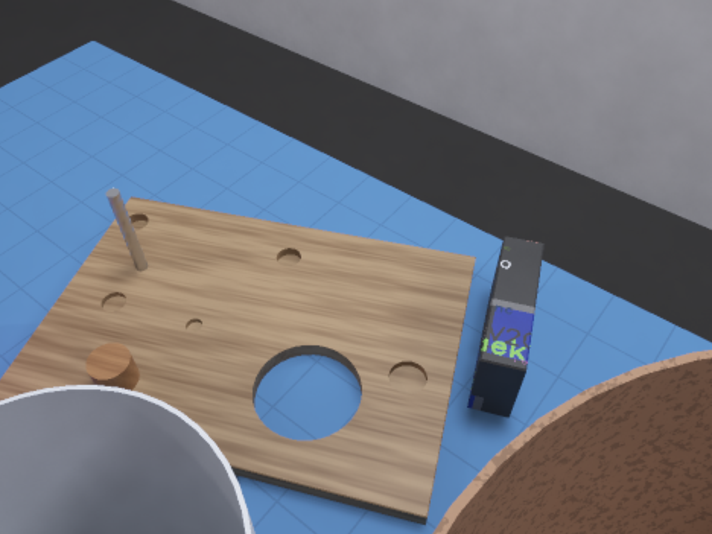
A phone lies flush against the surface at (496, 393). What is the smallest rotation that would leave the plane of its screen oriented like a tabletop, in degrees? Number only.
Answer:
90
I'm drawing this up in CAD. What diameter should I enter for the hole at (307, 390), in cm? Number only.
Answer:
5
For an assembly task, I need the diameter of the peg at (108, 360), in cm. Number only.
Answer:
2
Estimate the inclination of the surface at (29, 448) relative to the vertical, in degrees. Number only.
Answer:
2
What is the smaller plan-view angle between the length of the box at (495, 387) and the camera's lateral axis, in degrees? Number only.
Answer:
74
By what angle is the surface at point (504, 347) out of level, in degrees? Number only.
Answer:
0
